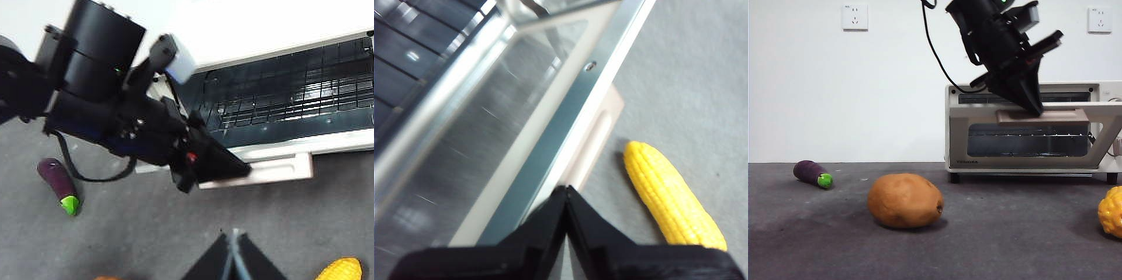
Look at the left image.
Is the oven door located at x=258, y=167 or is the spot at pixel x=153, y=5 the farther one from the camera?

the spot at pixel x=153, y=5

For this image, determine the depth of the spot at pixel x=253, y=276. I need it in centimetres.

around 9.7 centimetres

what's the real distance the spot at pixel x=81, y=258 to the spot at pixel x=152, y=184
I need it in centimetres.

around 15.4 centimetres

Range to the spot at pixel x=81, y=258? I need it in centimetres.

around 65.7 centimetres

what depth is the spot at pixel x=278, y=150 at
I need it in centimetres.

around 53.8 centimetres

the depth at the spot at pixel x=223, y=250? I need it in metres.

around 0.112 metres

